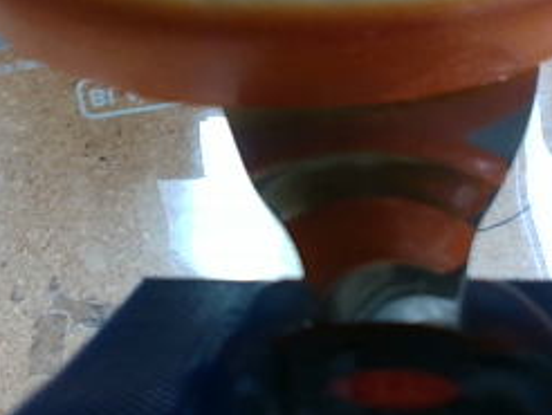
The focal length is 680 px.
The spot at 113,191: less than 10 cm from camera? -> No
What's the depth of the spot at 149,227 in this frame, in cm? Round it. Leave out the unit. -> 26
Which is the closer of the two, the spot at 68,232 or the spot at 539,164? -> spot at 68,232
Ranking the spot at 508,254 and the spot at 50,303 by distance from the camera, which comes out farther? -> spot at 508,254
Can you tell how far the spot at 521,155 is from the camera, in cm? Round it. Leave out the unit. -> 29
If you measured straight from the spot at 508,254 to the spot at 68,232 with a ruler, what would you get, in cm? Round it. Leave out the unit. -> 18
